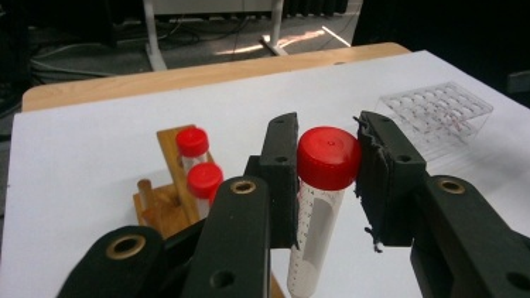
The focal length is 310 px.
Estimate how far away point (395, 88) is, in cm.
59.1
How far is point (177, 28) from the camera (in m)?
2.05
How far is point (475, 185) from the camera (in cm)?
41.2
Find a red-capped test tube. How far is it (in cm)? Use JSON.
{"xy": [330, 154], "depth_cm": 8.9}
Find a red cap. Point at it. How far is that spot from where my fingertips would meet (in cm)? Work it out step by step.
Where the fingertips would meet: pixel (325, 149), depth ≈ 11.4 cm
Red cap: pixel (192, 137), depth ≈ 20.5 cm
Forward = object depth - fingertip depth = 20.5 - 11.4 = 9.1 cm
Right of the fingertips ≈ -8.1 cm
Down from the fingertips ≈ -0.2 cm
Total distance = √(forward² + right² + down²) = √(9.1² + (-8.1)² + (-0.2)²) = 12.2 cm
